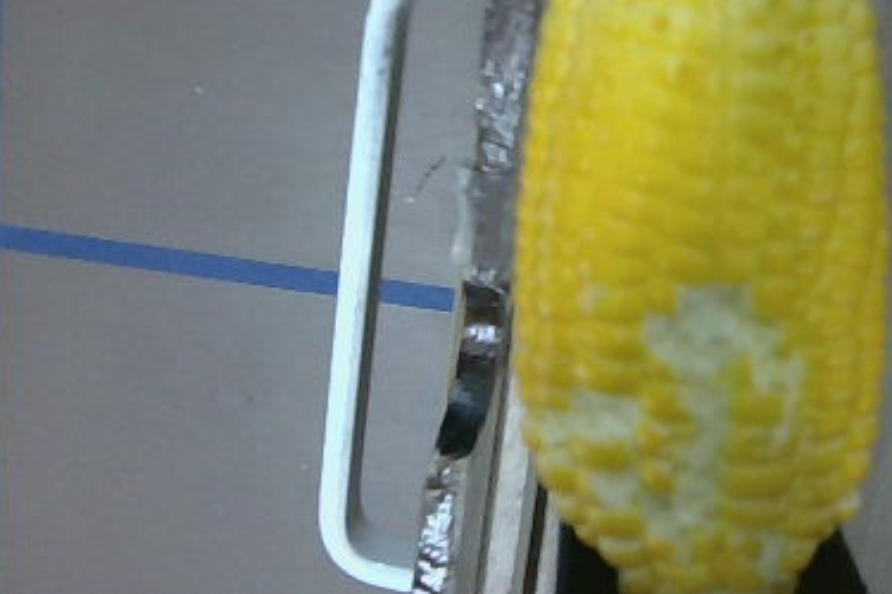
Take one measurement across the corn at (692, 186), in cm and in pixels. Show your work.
Physical size ~ 4.2 cm
Endpoints: (522, 181), (886, 193)
Apparent size = sqrt((886 - 522)**2 + (193 - 181)**2) = 364 px
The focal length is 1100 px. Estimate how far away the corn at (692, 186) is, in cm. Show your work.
Distance from the camera = focal length * physical size / apparent size = 1100 * 4.2 / 364 = 12.7 cm
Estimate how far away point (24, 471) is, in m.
0.448
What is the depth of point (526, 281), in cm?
12.8
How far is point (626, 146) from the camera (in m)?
0.119
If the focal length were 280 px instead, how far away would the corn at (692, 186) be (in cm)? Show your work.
Distance from the camera = focal length * physical size / apparent size = 280 * 4.2 / 364 = 3.2 cm
